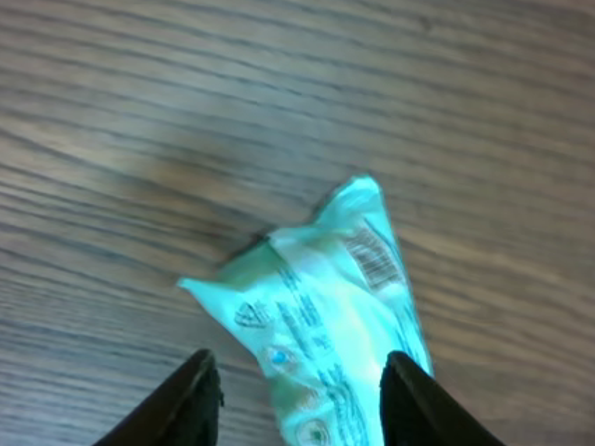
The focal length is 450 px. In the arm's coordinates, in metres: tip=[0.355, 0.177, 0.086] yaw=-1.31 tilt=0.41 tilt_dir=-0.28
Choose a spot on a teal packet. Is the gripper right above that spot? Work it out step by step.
Teal packet: at (309, 299)
Going straight down, the gripper lands at: (260, 303)
Error right in the image ≈ 0.016 m
Error up in the image ≈ 0.001 m
Image right, in the arm's axes = (cos(yaw), sin(yaw)) = (cos(-1.31), sin(-1.31)) = (0.258, -0.966)
Image up, in the arm's axes = (-sin(yaw), cos(yaw)) = (0.966, 0.258)
Move = error right × image right + error up × image up = 0.016 × (0.258, -0.966) + 0.001 × (0.966, 0.258) = (0.005, -0.015) m
Target = tip + move = (0.355, 0.177) + (0.005, -0.015) = (0.360, 0.162) m
Distance to move = √(0.005² + (-0.015)²) = 0.016 m
Lined up (within 0.02 m)? 0.016 < 0.02, so yes
